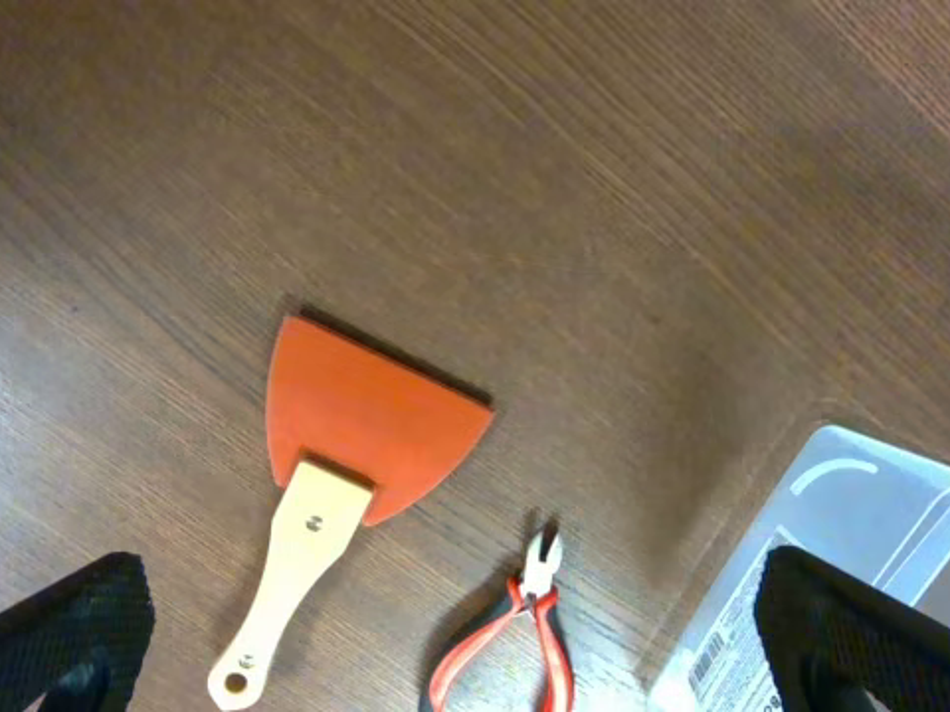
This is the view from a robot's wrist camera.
Suppose the red-handled pliers at pixel column 529, row 596 slid a tiny bit left within the picture. Would its on-screen distance from the orange scraper at pixel column 375, row 428 grow? No.
Would a small rightward shift of the gripper, as seen by the wrist camera, take it toward or away from the wooden handle at pixel column 323, row 505? Away from.
Reading this image like a line of Arabic text, which would you reach first, the orange scraper at pixel column 375, row 428 or the red-handled pliers at pixel column 529, row 596? The red-handled pliers.
If this photo were rotated a quarter turn clockwise, which part would the wooden handle at pixel column 323, row 505 end up in, top or bottom? Top.
